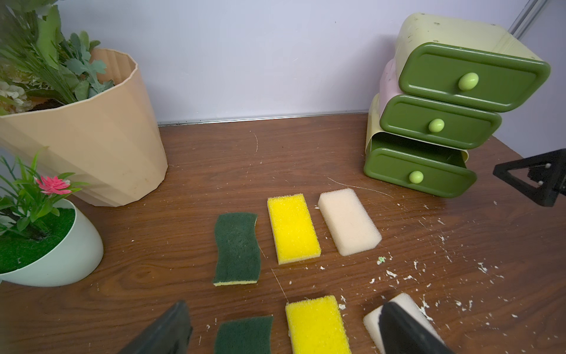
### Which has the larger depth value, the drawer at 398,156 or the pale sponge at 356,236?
The drawer.

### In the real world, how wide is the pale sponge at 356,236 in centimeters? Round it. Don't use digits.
Seven centimetres.

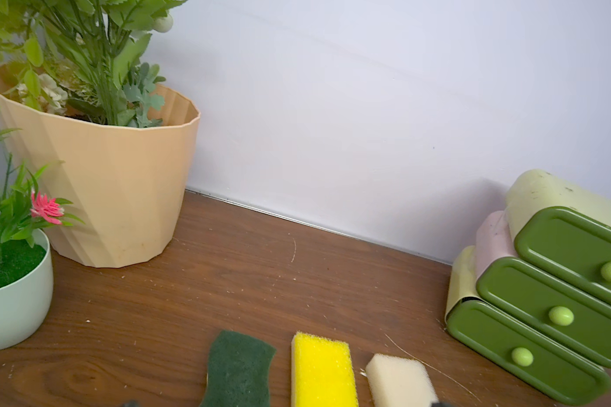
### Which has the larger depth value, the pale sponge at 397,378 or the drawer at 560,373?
The drawer.

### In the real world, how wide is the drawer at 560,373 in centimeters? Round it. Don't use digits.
Seven centimetres.

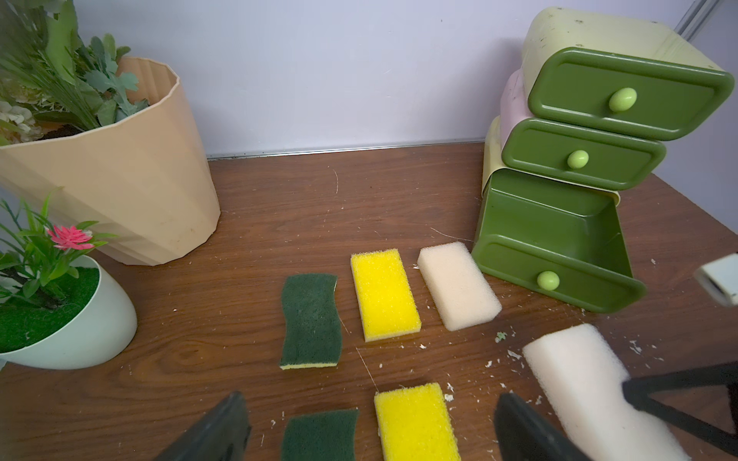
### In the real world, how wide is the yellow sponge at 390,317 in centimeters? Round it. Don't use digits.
Seven centimetres.

